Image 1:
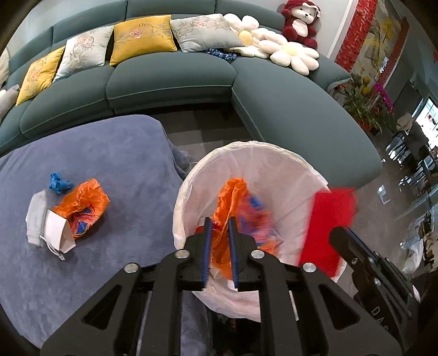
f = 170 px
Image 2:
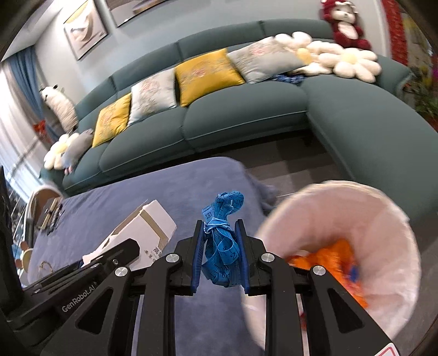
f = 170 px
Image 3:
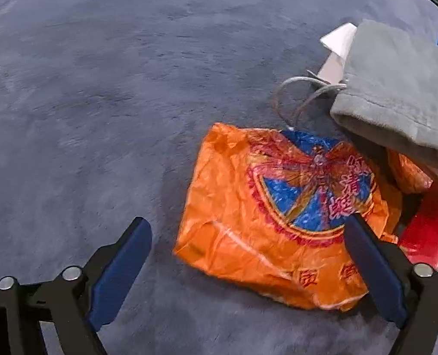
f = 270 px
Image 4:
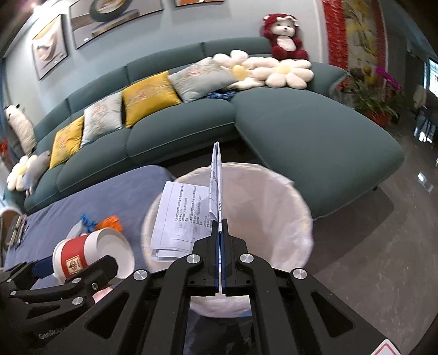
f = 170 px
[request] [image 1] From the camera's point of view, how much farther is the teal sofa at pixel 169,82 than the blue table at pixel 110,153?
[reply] by 40.7 centimeters
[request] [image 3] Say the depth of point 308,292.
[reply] Roughly 10.4 centimeters.
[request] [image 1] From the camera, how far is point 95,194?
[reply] The camera is 21.5 centimeters from point 95,194.
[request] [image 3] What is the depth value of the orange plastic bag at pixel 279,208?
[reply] Looks like 12.4 centimeters.
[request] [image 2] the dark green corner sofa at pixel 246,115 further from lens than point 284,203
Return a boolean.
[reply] true
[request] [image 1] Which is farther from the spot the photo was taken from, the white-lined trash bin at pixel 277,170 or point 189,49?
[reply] The farther one is point 189,49.
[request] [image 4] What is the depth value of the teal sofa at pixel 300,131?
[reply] 61.9 centimeters.
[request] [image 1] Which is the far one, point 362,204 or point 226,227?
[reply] It's point 362,204.
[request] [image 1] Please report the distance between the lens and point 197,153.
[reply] Somewhere near 92.0 centimeters.
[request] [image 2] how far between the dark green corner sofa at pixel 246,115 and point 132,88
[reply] About 106.2 centimeters, straight-line.
